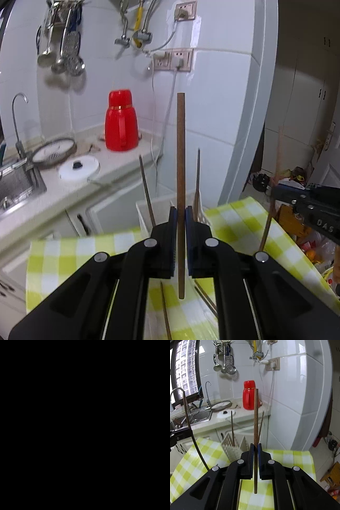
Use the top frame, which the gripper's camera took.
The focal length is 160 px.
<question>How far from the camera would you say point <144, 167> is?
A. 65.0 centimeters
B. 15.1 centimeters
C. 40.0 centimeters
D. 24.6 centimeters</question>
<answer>A.</answer>
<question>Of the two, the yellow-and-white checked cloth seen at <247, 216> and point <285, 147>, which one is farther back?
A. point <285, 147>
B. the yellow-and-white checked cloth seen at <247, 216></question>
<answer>A.</answer>
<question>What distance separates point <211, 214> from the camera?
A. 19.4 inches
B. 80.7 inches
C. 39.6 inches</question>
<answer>A.</answer>
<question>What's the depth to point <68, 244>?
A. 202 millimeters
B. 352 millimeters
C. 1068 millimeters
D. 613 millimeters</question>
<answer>B.</answer>
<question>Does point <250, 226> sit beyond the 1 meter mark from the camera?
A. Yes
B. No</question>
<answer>B.</answer>
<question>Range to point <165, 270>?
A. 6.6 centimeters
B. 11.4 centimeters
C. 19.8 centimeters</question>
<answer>A.</answer>
